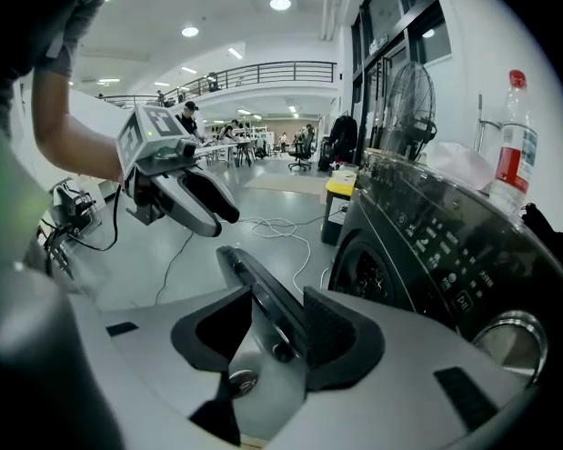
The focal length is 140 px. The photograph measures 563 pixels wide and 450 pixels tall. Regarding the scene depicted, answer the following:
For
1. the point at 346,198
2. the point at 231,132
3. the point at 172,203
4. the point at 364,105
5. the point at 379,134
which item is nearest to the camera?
the point at 172,203

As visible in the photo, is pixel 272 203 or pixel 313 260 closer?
pixel 313 260

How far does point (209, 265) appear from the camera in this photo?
1.00 meters

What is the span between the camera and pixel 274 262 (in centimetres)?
101.9

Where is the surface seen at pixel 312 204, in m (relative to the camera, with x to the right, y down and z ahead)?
(0.409, -0.277, 1.790)

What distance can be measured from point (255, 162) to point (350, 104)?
3161mm

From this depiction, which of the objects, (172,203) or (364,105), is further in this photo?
(364,105)

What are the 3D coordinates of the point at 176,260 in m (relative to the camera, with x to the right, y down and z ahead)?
(-0.928, 0.319, 1.035)

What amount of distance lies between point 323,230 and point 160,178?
1.15m

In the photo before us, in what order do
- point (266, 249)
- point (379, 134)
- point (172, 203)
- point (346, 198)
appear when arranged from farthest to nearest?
point (379, 134) → point (266, 249) → point (346, 198) → point (172, 203)

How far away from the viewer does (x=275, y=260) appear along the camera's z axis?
1032mm

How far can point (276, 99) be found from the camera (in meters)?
3.56

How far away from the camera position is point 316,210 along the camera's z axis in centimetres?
165.4

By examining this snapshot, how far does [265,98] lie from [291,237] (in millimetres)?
4795

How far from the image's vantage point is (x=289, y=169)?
3299 millimetres

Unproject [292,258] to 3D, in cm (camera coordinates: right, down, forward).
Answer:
(8.4, 26.0, 104.6)

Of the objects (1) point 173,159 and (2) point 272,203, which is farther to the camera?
(2) point 272,203

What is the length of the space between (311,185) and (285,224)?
50.13 inches

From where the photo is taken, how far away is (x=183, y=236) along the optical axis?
50.75 inches

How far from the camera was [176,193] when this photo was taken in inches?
4.95

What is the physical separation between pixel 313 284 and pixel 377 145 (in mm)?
2338

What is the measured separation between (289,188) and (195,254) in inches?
66.52

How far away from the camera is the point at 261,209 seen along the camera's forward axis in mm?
1669
